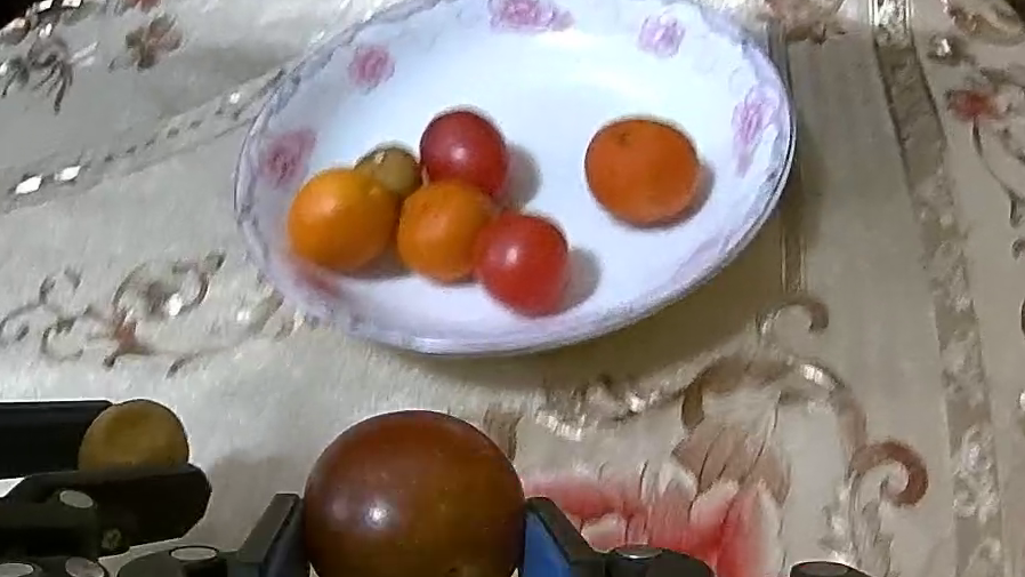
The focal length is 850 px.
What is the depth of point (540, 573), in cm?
11.6
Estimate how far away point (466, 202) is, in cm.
24.4
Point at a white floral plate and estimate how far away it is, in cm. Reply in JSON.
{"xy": [558, 59], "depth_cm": 30.7}
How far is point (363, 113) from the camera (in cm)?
30.9
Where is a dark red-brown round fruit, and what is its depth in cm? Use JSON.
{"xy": [412, 523], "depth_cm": 12.4}
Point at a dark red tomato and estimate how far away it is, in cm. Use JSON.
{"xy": [462, 146], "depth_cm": 26.0}
